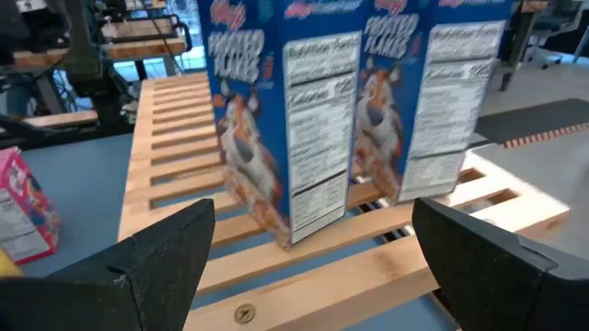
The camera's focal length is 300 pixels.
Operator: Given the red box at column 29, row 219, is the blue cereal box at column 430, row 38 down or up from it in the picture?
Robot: up
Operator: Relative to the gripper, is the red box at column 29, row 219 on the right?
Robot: no
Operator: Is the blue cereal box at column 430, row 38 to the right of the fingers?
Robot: yes
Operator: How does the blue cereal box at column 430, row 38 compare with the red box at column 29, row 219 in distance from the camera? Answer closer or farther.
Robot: closer
